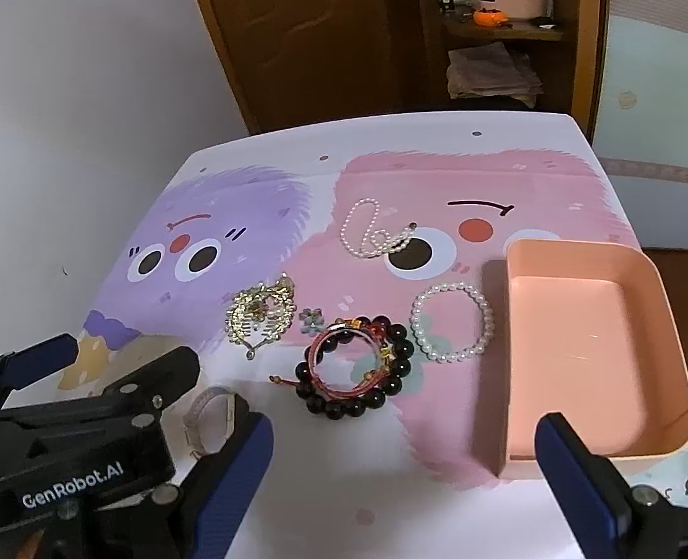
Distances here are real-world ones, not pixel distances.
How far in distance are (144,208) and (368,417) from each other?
1.14 metres

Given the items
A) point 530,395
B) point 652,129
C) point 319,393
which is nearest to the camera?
point 530,395

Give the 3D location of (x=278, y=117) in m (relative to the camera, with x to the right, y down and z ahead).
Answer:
(-0.320, -0.743, 1.619)

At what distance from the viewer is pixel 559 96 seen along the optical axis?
31.14 inches

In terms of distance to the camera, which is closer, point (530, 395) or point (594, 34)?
point (530, 395)

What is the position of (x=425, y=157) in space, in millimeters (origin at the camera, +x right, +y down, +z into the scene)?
(99, -155, 454)

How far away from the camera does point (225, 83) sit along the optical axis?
57.00 inches

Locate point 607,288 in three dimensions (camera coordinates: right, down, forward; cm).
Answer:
(22.6, 0.3, 26.9)

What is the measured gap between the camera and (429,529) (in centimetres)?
19.7

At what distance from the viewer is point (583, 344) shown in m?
0.24

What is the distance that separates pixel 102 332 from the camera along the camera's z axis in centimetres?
40.6

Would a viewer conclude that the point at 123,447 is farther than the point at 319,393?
No

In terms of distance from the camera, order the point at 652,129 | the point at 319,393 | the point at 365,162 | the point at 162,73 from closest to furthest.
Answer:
the point at 319,393 < the point at 365,162 < the point at 652,129 < the point at 162,73

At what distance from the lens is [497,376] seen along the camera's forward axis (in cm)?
25.2

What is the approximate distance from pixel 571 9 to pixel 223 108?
1354 mm

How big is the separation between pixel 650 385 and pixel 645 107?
0.87 meters

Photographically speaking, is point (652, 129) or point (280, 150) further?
point (652, 129)

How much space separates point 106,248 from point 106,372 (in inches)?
30.19

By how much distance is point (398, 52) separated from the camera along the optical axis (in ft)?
4.22

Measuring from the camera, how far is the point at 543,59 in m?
0.86

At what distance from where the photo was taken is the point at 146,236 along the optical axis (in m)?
0.52

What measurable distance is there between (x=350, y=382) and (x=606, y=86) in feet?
2.95

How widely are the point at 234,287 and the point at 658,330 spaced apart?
0.39m
